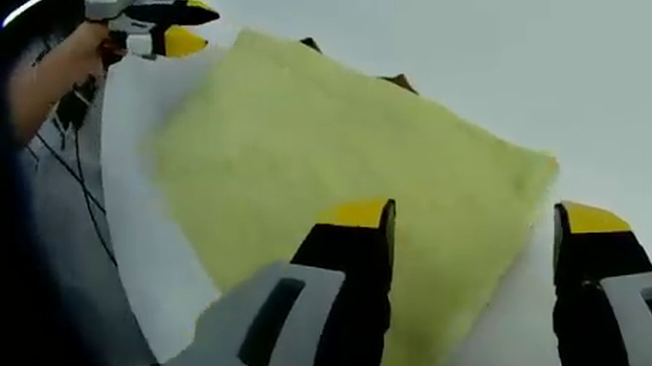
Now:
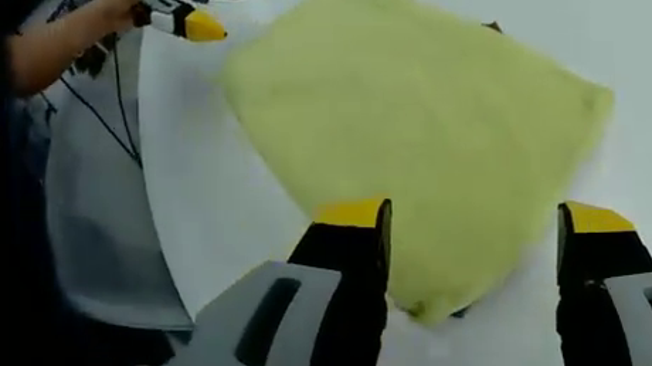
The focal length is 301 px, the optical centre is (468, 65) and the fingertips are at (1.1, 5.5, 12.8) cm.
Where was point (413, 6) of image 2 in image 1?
[318, 62]
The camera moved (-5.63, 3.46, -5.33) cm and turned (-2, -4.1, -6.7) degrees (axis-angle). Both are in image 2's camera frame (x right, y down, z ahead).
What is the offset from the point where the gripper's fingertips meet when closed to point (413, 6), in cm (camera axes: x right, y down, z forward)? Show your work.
Match in image 1: (318, 62)
Lens distortion: too large to triangulate
Depth by eye ≈ 30.3 cm
Right of the camera ≈ -5.7 cm
Down from the camera ≈ -6.1 cm
From the fingertips = (right, down, depth) - fingertips = (-5.7, -6.1, 30.3) - (1.1, 5.5, 12.8) = (-6.8, -11.6, 17.5) cm
Would closing now pinch that exact spot? no
